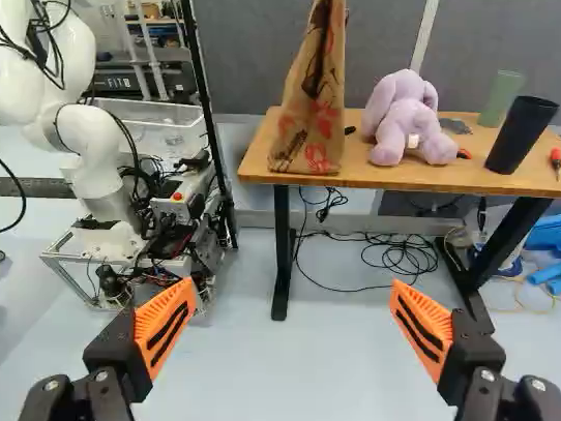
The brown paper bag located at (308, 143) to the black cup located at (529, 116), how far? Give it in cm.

49.0

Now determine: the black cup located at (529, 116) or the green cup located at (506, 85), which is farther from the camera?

green cup

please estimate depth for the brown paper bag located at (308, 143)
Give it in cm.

57.3

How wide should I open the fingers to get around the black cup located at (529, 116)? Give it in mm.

80

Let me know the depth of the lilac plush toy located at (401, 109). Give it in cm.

63.5

